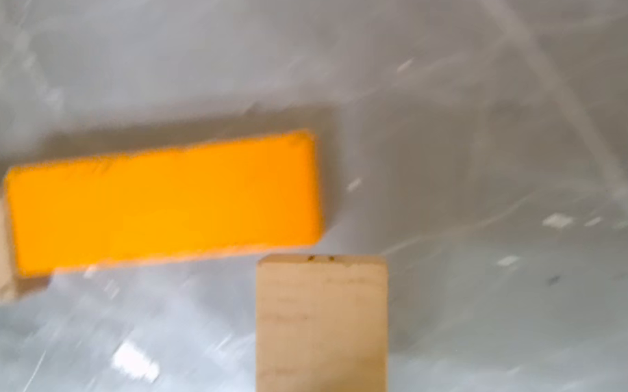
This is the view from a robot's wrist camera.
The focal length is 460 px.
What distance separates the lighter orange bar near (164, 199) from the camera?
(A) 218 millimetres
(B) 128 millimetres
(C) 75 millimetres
B
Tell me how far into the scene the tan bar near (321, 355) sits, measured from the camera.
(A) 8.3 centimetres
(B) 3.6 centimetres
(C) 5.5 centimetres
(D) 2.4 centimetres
A
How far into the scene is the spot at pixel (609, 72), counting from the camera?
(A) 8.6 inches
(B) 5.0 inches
B
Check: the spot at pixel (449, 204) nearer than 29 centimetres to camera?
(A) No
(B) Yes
B
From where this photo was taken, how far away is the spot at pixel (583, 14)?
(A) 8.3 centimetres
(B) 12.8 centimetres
B
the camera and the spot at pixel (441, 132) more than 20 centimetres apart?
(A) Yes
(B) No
B
